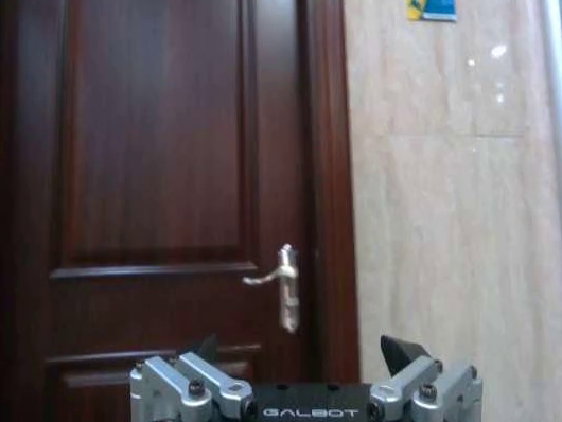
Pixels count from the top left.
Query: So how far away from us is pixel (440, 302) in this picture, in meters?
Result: 0.714 meters.
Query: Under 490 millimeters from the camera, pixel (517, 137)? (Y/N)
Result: N.
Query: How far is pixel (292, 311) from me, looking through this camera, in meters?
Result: 0.759 meters.
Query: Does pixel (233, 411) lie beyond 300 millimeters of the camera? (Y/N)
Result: N.
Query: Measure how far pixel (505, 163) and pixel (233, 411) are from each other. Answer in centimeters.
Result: 84.7 centimeters.
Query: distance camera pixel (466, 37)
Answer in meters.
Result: 0.812 meters.
